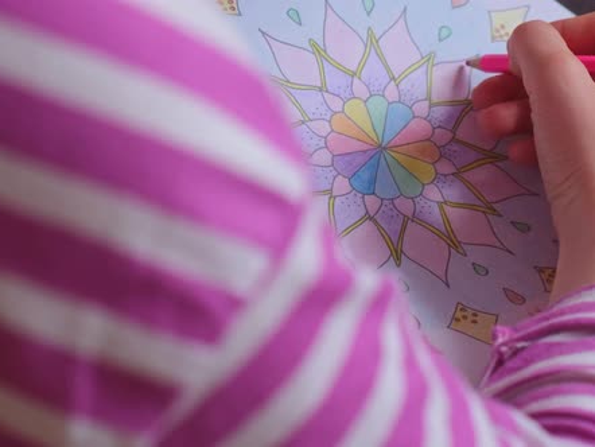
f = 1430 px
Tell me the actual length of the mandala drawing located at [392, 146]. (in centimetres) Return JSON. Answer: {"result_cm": 11.0}
